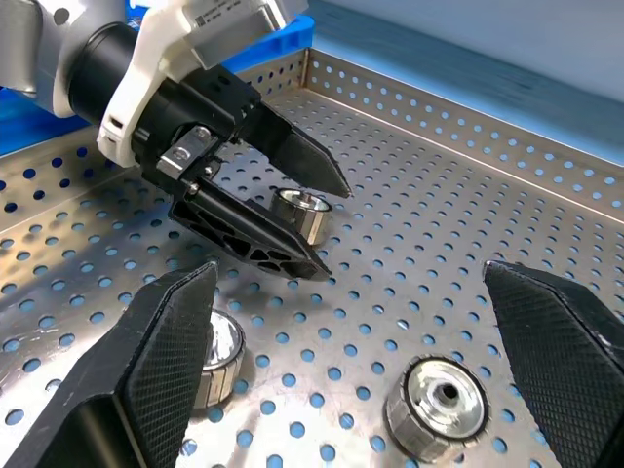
Input: distance from camera to pixel (127, 391), in centimetres?
Output: about 5.6 cm
Input: distance from camera to pixel (577, 421), in centimetres?
Output: about 6.6 cm
Input: distance from camera to pixel (260, 345), in centimetres?
Output: about 18.3 cm
Input: distance from camera to pixel (304, 332), in centimetres?
Output: about 19.2 cm
Input: distance from camera to pixel (494, 226), in centimetres?
Output: about 26.9 cm
Input: distance from camera to pixel (595, 178), in centimetres?
Output: about 29.8 cm
Input: Guess how far pixel (414, 427) is from the lens. [centimetres]
Output: about 14.4 cm
